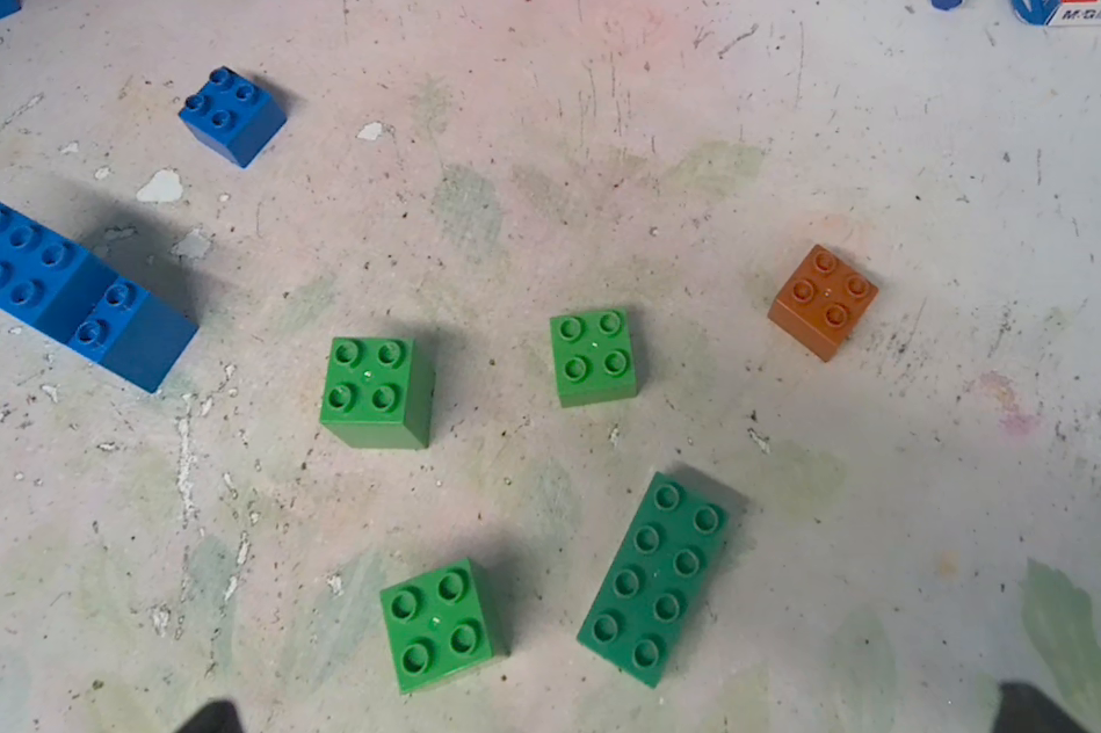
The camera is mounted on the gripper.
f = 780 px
**Question:** Is the right half of the image free of the orange brick at pixel 825,298? Return JSON.
**Answer:** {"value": "no"}

**Question:** Suppose the picture is shown in a mirror. Does the orange brick at pixel 825,298 then appear on the left? Return JSON.
**Answer:** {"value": "yes"}

**Question:** In which direction, leftward or rightward from the camera, would a sideways sweep of the long green brick at pixel 646,597 bring it into contact with the blue brick at pixel 230,110? Return JSON.
**Answer:** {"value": "leftward"}

**Question:** Is it false or true that the blue brick at pixel 230,110 lies on the side of the long green brick at pixel 646,597 opposite the left? Return JSON.
**Answer:** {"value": "false"}

